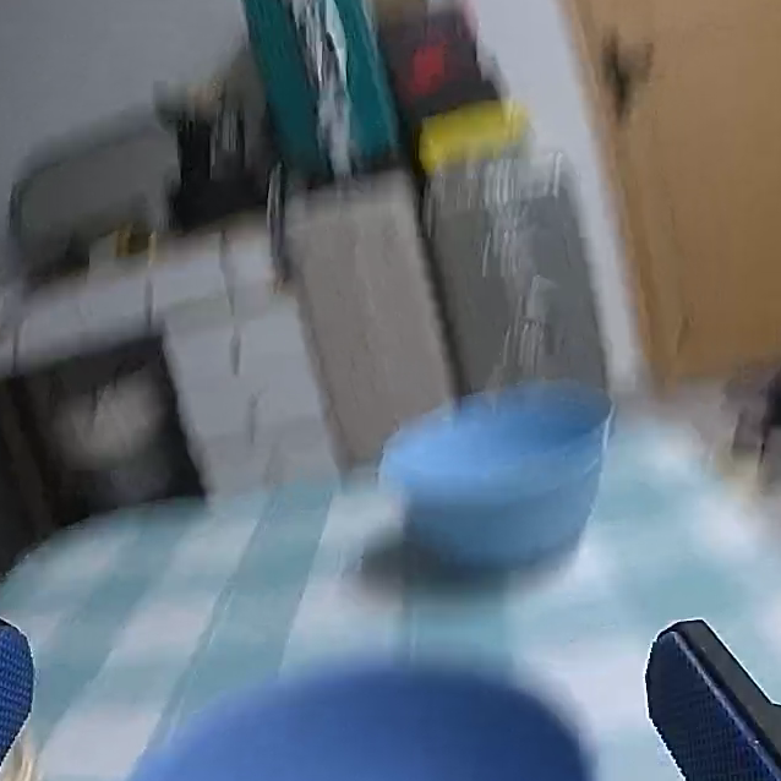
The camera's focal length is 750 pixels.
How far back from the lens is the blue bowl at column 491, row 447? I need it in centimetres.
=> Maybe 59.3 centimetres.
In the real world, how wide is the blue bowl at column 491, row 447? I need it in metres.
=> Approximately 0.132 metres.
